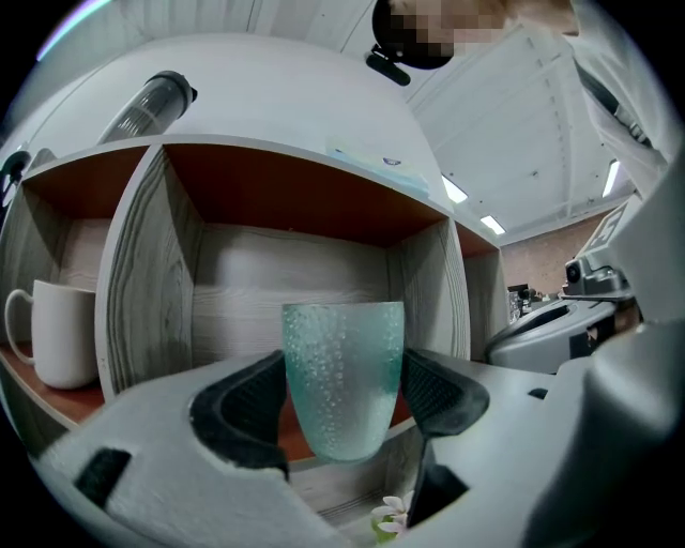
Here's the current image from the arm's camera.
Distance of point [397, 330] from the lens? 7.3 cm
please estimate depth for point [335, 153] 13.4 cm
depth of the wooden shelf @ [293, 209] 16.9 cm
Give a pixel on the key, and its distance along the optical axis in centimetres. Not in view
